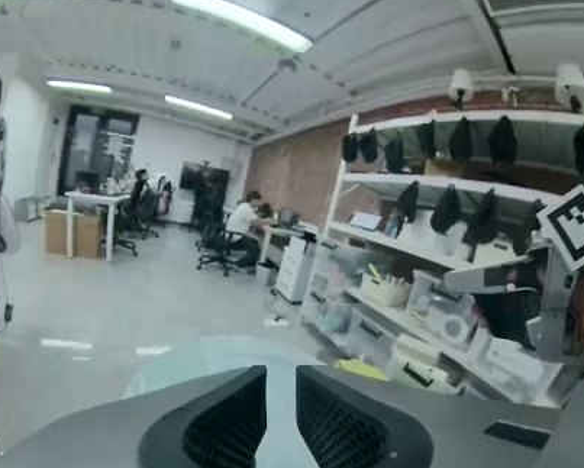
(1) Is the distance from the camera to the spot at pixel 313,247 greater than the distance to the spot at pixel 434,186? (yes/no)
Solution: yes
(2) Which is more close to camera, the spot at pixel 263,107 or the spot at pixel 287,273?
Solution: the spot at pixel 287,273
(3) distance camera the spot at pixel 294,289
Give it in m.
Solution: approximately 2.41m
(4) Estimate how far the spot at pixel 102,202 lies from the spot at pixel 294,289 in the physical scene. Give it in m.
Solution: approximately 2.37m
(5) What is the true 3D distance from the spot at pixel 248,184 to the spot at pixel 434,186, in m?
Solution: approximately 4.90m
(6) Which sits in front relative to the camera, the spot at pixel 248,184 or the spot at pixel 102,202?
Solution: the spot at pixel 102,202
